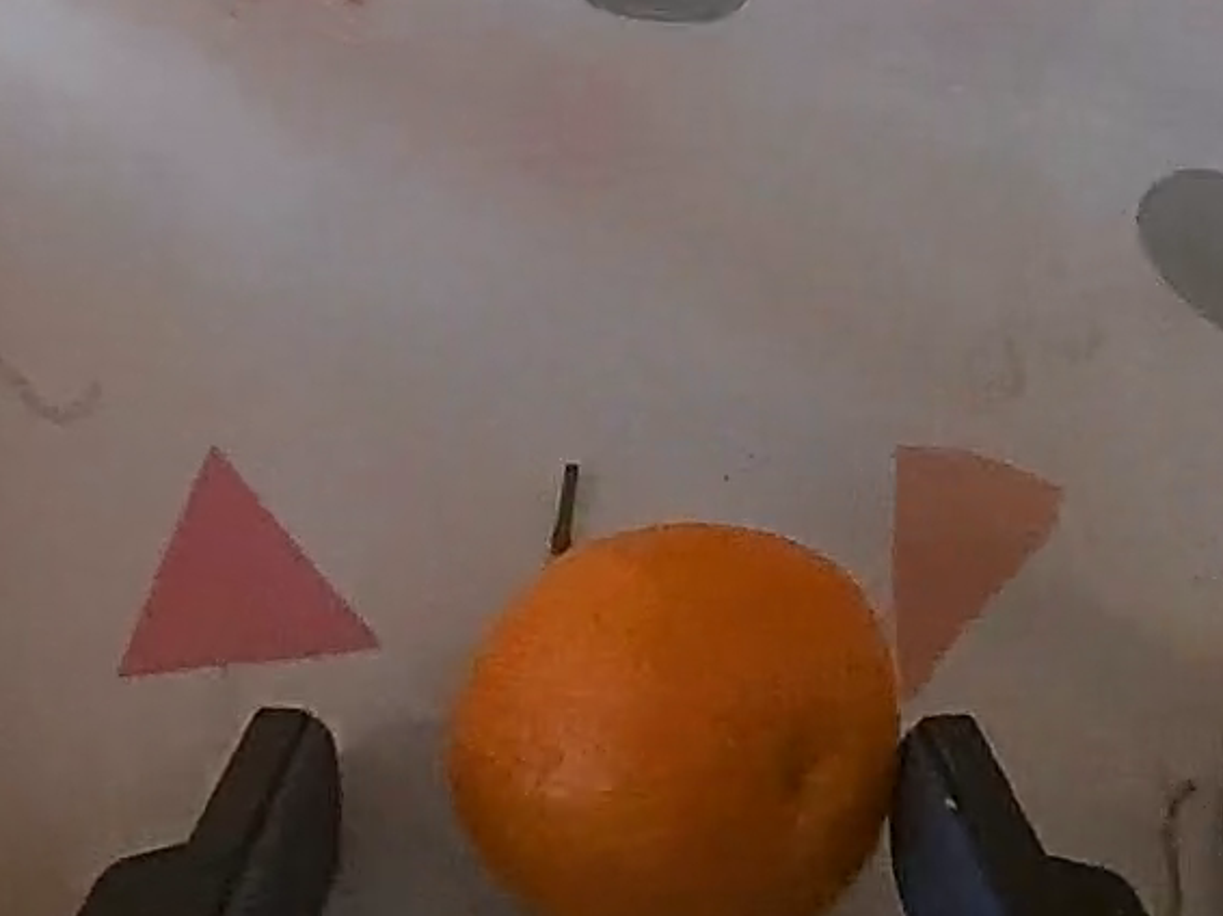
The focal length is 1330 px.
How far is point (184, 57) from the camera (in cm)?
16.0
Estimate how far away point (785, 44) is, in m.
0.19
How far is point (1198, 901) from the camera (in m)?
0.14
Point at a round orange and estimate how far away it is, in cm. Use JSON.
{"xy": [675, 733], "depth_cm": 10.2}
